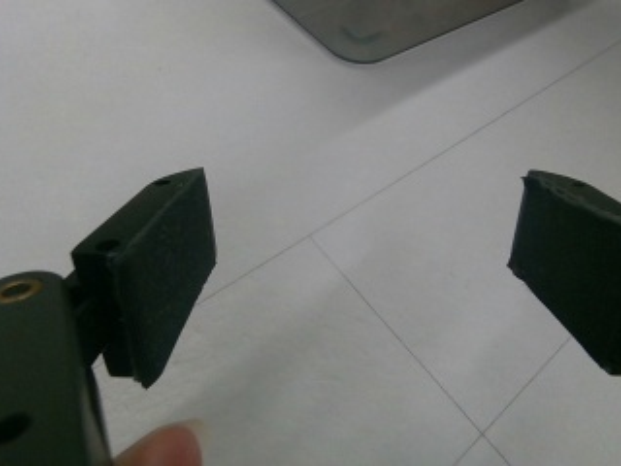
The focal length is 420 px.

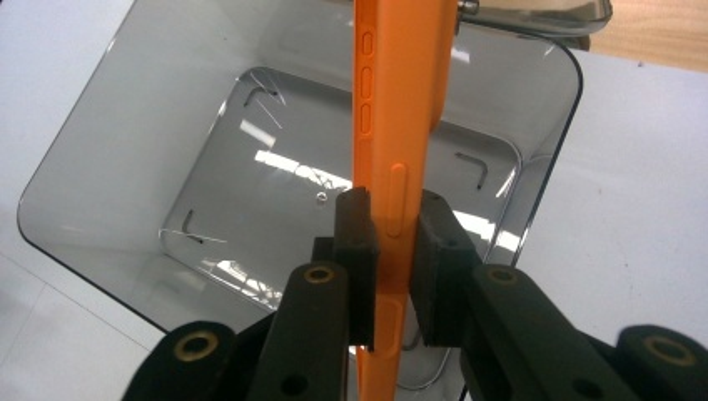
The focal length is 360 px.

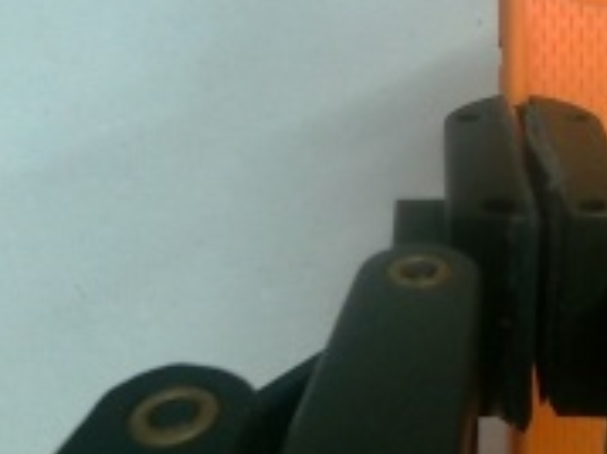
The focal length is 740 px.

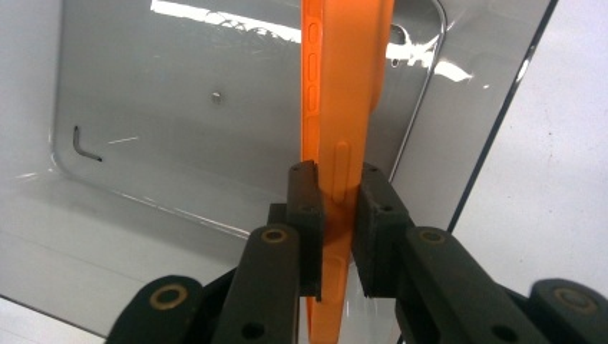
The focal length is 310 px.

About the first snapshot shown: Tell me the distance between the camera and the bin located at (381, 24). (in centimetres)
24.7
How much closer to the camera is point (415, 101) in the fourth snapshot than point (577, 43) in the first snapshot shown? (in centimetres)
8.2
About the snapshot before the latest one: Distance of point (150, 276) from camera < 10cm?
nope
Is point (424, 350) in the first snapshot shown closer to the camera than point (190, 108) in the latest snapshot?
yep
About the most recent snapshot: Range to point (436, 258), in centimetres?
6.3
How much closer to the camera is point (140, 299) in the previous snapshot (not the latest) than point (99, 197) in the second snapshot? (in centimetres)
5.3
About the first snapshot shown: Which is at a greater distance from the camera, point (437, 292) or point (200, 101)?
point (200, 101)
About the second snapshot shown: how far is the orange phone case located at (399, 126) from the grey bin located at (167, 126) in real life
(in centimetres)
23.2
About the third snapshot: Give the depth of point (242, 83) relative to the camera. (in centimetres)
17.8
